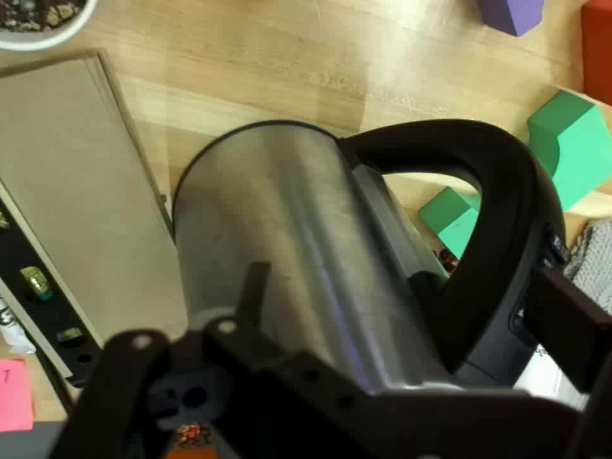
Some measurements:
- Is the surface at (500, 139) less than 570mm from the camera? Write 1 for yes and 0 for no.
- 1
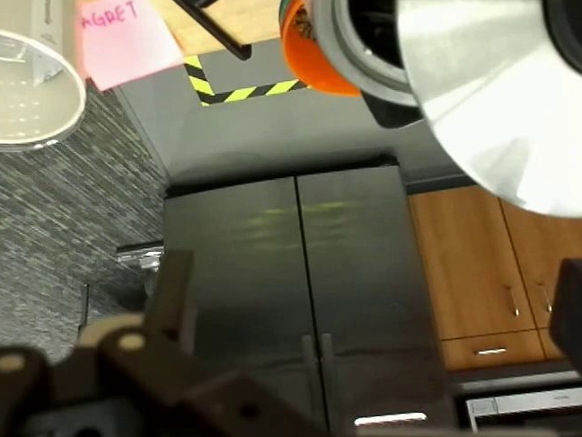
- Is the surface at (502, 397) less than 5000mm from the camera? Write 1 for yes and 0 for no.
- 1
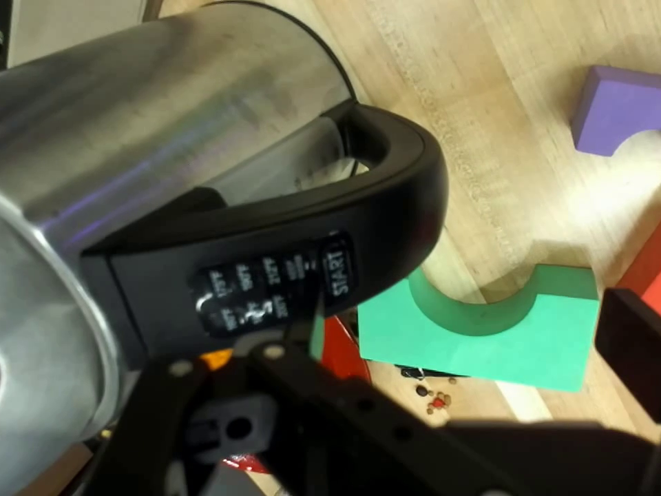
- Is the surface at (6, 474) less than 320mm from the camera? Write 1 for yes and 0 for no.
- 1
